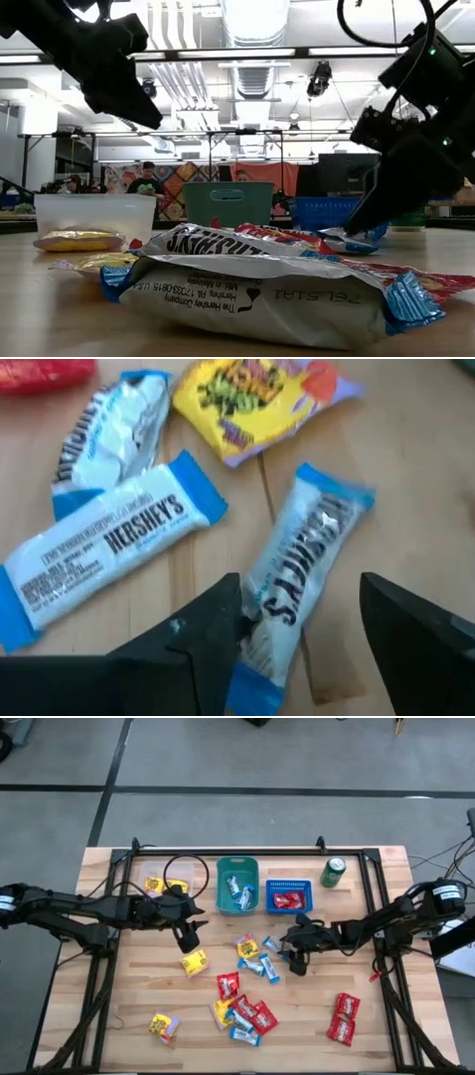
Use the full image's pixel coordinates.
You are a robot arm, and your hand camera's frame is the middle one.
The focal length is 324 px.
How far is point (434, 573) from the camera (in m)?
0.119
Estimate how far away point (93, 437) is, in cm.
13.3
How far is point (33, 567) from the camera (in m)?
0.115
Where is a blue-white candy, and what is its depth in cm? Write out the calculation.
Pixel: (309, 552)
Edges: (246, 576), (314, 607)
Apparent size = sqrt((314 - 246)^2 + (607 - 576)^2) = 75 px
Real size ≈ 2.6 cm
Depth = focal length * real size / apparent size = 324 * 2.6 / 75 = 11.2 cm
